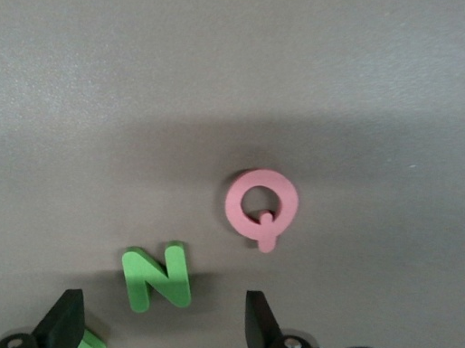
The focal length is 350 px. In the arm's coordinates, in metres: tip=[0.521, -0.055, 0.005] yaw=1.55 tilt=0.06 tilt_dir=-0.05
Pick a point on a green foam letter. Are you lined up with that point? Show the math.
Green foam letter: pixel (145, 274)
Where the gripper would land: (165, 301)
Error right in the image ≈ -0.008 m
Error up in the image ≈ 0.018 m
Image right, in the arm's axes = (cos(yaw), sin(yaw)) = (cos(1.55), sin(1.55)) = (0.021, 1.000)
Image up, in the arm's axes = (-sin(yaw), cos(yaw)) = (-1.000, 0.021)
Move = error right · image right + error up · image up = -0.008 · (0.021, 1.000) + 0.018 · (-1.000, 0.021) = (-0.018, -0.008) m
Target = tip + move = (0.521, -0.055) + (-0.018, -0.008) = (0.503, -0.063) m
Distance to move = √((-0.018)² + (-0.008)²) = 0.01970 m
Lined up (within 0.02 m)? 0.01970 < 0.02, so yes
